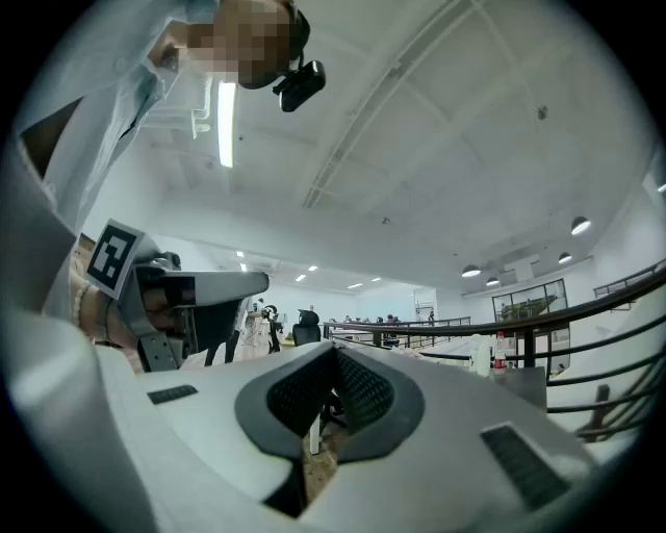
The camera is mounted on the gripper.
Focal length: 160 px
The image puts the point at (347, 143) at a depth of 2.01 m.
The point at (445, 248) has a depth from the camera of 4.81 m.
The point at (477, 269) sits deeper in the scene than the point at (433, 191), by 0.43 m.
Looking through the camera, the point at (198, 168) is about 2.17 m away.
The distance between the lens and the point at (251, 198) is 2.95 m.
